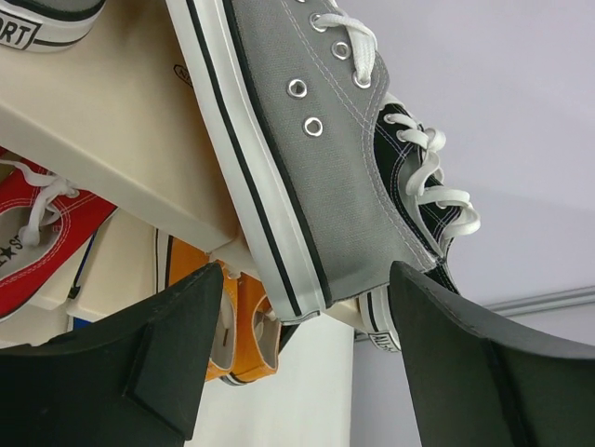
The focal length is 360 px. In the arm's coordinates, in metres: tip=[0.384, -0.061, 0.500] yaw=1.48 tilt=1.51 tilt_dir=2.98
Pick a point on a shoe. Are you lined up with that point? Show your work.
Shoe: at (290, 76)
Going straight down, the gripper lands at: (304, 270)
Error right in the image ~ -0.038 m
Error up in the image ~ 0.071 m
Image right, in the arm's axes = (cos(yaw), sin(yaw)) = (cos(1.48), sin(1.48)) = (0.091, 0.996)
Image up, in the arm's axes = (-sin(yaw), cos(yaw)) = (-0.996, 0.091)
Move = error right * image right + error up * image up = -0.038 * (0.091, 0.996) + 0.071 * (-0.996, 0.091) = (-0.074, -0.031) m
New position = tip + move = (0.384, -0.061) + (-0.074, -0.031) = (0.310, -0.092) m
Distance to move = sqrt((-0.074)**2 + (-0.031)**2) = 0.080 m
Lined up (within 0.02 m)? 0.080 >= 0.02, so no
